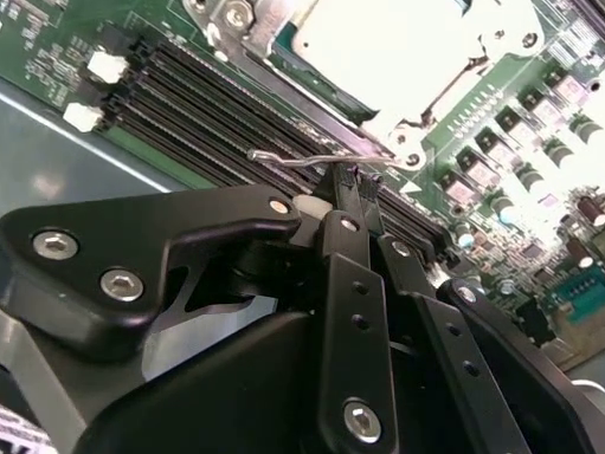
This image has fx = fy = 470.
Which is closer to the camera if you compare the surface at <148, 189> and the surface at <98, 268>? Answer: The surface at <98, 268>
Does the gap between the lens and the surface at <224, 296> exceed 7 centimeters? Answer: Yes
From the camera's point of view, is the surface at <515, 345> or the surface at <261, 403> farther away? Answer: The surface at <515, 345>
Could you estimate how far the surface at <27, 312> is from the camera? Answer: Approximately 7.0 centimeters
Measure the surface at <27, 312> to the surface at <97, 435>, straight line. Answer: Approximately 2.4 centimeters
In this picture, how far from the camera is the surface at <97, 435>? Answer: Approximately 5.7 centimeters
